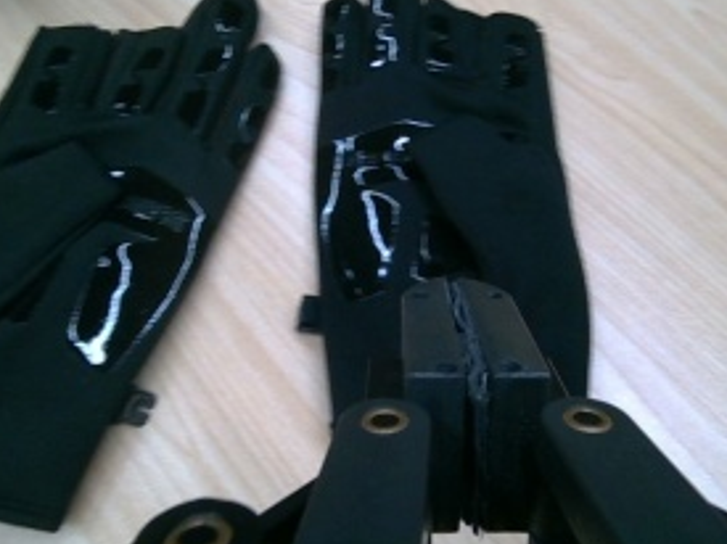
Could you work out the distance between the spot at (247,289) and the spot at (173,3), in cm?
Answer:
about 14.5 centimeters
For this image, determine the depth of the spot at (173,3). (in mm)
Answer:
about 266 millimeters
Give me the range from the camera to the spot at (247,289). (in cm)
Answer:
about 21.1 centimeters
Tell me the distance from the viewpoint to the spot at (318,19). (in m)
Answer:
about 0.264 meters
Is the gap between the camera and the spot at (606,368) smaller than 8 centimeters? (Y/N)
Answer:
N
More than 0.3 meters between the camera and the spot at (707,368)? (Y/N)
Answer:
N
